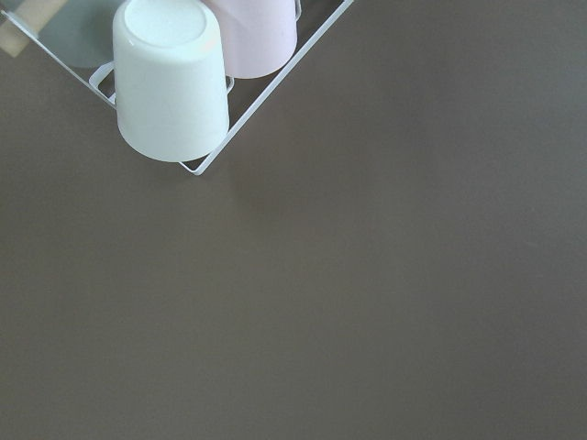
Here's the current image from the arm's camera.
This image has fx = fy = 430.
Input: Who is nearer to the camera, the point at column 206, row 152 or the point at column 125, row 29?
Output: point at column 125, row 29
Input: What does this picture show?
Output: Some light-coloured cups sit upside down in a white wire rack at the top left of a plain, dark grey-brown surface.
Input: The point at column 99, row 104 — depth? (Unit: inches)
Output: 13.8
Input: Give me the depth of the point at column 265, row 27. (Unit: inches)
Output: 9.5
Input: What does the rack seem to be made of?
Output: It seems to be made of white-coated metal wire.
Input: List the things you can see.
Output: Cups, a white rack, a beige object, a dark surface
Input: What's the camera's distance to the upturned white cup at column 171, row 82? (Unit: inches)
Output: 8.5
